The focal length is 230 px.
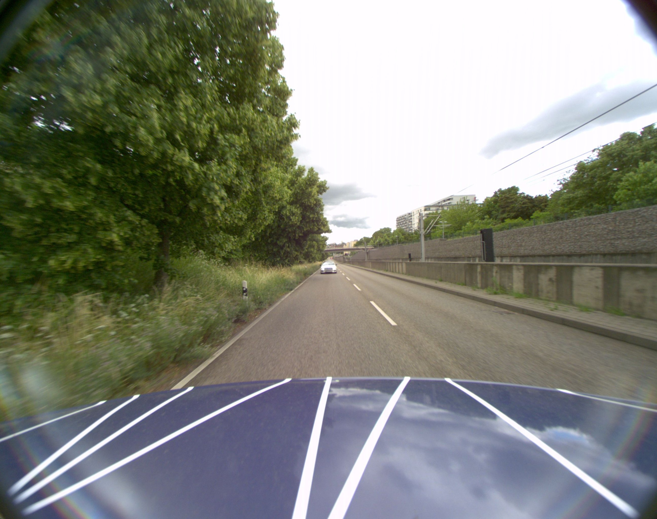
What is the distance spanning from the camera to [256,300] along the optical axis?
763 centimetres

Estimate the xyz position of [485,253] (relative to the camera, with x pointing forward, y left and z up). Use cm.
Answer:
(938, -632, 36)

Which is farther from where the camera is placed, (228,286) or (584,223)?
(584,223)

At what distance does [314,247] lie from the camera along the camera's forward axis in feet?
111

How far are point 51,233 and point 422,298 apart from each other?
33.4 ft

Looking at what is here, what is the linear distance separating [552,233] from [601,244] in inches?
119

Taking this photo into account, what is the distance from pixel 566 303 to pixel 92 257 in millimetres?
10138

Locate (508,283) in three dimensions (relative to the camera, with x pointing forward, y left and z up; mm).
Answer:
(7500, -5822, -707)

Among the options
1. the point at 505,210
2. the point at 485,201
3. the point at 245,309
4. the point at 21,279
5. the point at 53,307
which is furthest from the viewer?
the point at 485,201

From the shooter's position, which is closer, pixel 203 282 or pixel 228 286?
pixel 203 282

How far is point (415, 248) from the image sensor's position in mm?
41862

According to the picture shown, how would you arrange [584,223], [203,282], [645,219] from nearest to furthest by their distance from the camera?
[203,282] → [645,219] → [584,223]

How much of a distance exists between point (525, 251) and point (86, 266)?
2404 centimetres

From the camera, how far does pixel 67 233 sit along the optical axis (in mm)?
3843

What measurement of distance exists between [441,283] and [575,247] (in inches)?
393

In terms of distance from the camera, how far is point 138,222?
218 inches

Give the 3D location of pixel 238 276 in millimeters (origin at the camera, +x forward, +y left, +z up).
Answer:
(12157, 4809, -744)

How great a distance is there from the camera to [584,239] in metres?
13.8

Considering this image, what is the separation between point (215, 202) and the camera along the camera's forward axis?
4.51 meters

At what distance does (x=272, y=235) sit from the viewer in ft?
60.1

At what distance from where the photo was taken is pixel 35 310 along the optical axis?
358 centimetres

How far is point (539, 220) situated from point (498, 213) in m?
9.77

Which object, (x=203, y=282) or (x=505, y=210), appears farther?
(x=505, y=210)
